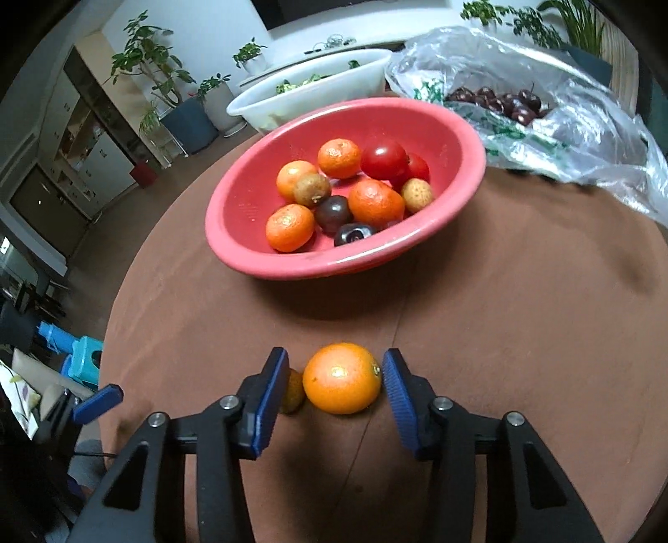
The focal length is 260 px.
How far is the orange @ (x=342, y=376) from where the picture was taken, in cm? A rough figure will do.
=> 11 centimetres
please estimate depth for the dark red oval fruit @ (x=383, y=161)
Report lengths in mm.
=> 146 millimetres
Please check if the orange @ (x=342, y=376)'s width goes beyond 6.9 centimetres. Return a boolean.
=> false
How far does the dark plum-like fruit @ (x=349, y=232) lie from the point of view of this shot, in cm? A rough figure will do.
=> 15 centimetres
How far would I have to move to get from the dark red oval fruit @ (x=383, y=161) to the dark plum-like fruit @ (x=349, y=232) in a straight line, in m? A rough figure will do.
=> 0.05 metres
